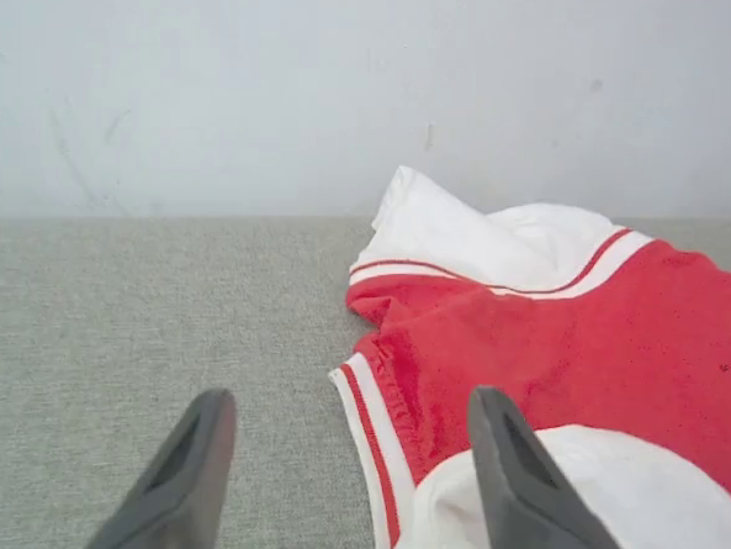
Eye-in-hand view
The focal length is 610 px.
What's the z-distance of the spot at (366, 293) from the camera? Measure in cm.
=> 26.9cm
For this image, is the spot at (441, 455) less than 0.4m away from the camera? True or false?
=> True
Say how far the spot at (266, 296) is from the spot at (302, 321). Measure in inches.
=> 1.0in
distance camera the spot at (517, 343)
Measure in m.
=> 0.249m
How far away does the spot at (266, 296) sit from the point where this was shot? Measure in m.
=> 0.282m
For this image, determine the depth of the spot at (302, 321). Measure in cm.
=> 26.6cm
